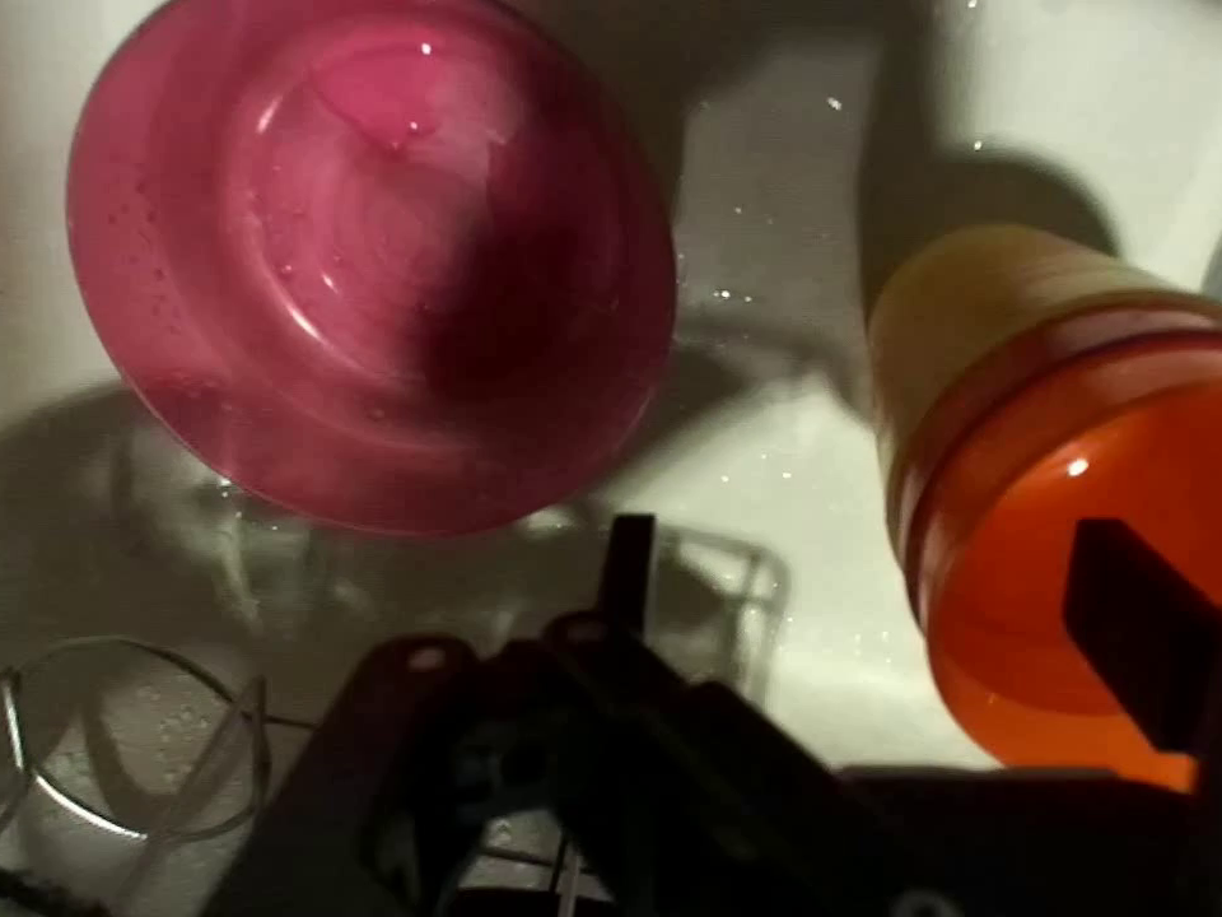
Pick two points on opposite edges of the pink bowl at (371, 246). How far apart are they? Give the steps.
True size ≈ 12.3 cm
Edge pixels: (75, 268), (672, 268)
Size in the image = 672 − 75 = 597 px
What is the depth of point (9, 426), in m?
0.210
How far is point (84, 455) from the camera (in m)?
0.233
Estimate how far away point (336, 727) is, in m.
0.099
